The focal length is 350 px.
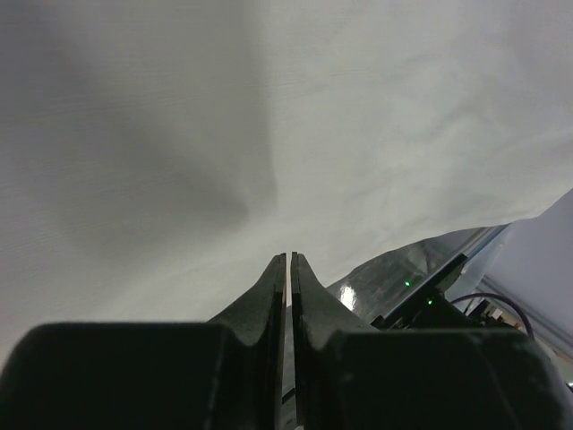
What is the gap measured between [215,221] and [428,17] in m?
0.136

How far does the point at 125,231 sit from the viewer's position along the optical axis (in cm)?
12.5

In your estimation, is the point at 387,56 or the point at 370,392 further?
the point at 387,56

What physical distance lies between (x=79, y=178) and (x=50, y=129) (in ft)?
0.055

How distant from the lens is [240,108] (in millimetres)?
126

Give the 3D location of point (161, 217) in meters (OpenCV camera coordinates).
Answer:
(-0.049, 0.000, 0.131)

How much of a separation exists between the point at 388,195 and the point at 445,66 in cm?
8.5

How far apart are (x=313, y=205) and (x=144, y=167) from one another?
0.321 feet

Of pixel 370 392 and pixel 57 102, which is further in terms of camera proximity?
pixel 57 102

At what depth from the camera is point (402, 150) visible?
0.217m

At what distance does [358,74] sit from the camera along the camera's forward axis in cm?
15.4

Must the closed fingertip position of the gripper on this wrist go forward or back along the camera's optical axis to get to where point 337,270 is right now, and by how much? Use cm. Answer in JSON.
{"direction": "forward", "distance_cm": 10.4}

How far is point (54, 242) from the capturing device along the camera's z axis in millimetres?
110

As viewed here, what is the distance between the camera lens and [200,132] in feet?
0.397

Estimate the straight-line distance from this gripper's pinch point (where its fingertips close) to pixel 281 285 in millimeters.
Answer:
40

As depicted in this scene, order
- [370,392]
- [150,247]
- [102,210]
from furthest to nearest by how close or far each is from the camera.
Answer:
[150,247] > [102,210] > [370,392]

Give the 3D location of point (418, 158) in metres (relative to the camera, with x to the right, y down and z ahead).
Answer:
(0.086, -0.040, 0.237)

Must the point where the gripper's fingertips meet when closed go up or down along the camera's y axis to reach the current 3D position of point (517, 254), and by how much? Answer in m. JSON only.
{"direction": "down", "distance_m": 0.057}

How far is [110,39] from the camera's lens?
0.089 m

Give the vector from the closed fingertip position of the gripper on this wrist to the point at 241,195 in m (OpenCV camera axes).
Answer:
(-0.020, -0.028, 0.003)

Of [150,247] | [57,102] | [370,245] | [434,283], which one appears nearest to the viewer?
[57,102]

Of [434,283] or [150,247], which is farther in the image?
[434,283]

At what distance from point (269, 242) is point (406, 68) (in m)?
0.112

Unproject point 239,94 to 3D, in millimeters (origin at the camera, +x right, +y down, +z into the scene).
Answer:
(-18, -43, 122)

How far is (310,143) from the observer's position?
0.161 meters

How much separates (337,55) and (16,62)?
0.106 metres

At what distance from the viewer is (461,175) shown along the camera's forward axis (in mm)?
288
